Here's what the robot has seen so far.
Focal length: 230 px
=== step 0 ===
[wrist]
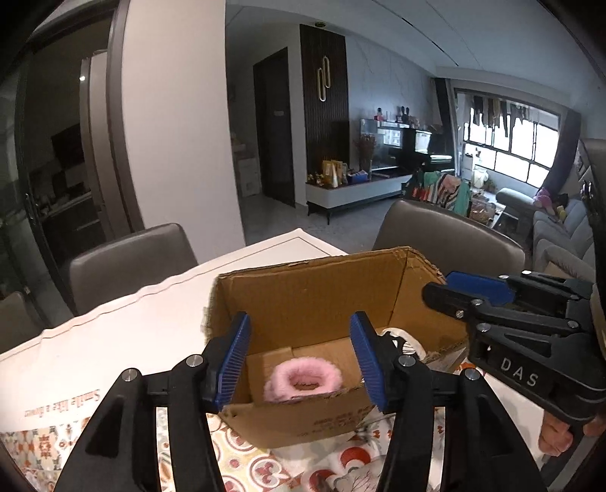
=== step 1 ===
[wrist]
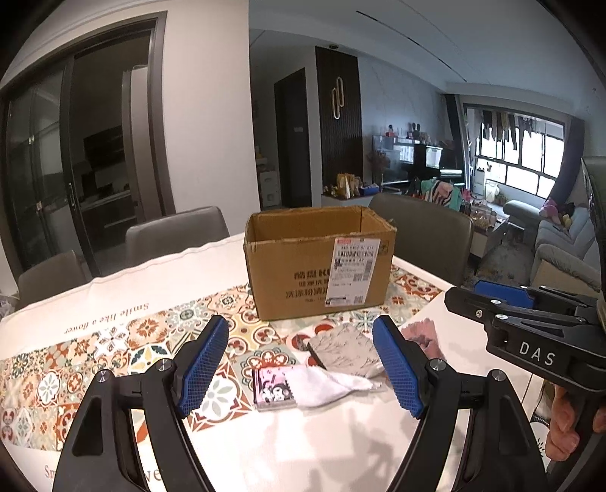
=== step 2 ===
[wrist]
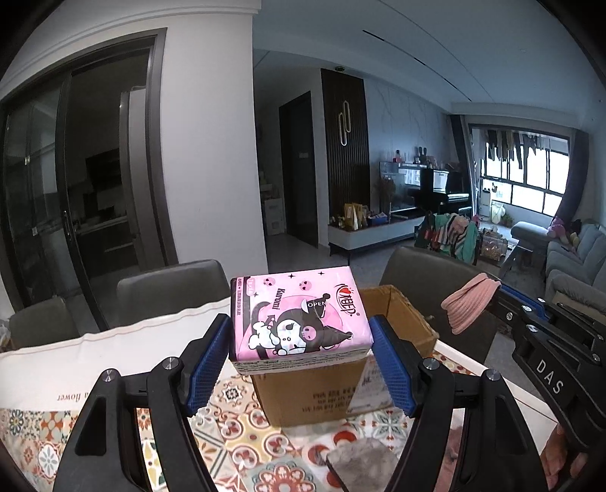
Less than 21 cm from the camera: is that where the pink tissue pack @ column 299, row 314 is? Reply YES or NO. YES.
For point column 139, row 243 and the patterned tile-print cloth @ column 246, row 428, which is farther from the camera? Point column 139, row 243.
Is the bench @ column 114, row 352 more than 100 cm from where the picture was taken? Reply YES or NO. NO.
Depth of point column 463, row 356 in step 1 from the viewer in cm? 28 cm.
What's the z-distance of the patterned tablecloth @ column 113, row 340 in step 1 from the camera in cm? 33 cm.
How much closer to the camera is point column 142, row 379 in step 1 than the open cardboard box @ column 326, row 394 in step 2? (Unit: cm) 19 cm.
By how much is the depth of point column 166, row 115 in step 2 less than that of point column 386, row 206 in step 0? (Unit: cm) 194 cm.
